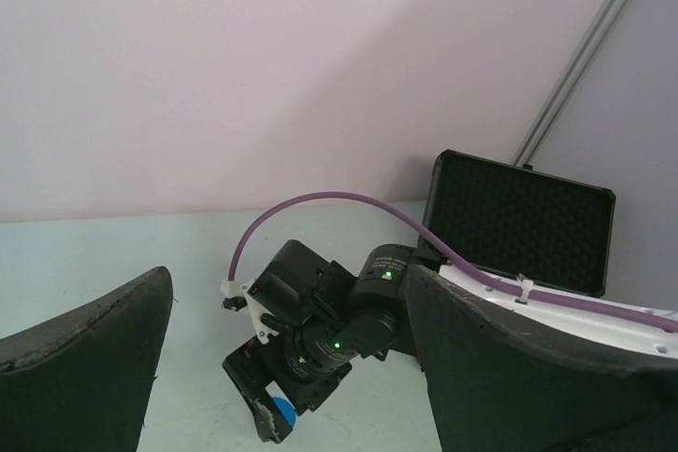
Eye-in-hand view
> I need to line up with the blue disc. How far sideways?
left by 0.008 metres
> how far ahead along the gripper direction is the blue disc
approximately 0.048 metres
